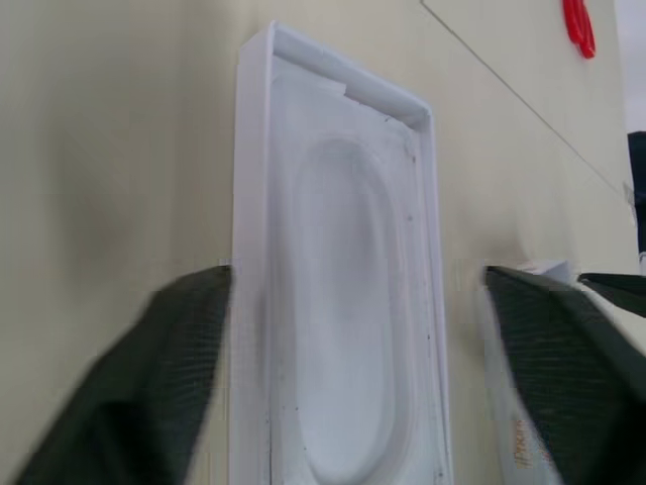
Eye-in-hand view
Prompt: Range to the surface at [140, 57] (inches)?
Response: 4.3 inches

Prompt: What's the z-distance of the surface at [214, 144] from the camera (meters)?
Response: 0.121 meters

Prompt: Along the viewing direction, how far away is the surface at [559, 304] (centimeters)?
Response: 7.0 centimeters

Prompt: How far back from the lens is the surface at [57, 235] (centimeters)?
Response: 9.0 centimeters

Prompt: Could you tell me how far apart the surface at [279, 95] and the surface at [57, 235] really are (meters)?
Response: 0.080 meters

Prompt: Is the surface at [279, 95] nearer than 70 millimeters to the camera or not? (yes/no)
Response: No

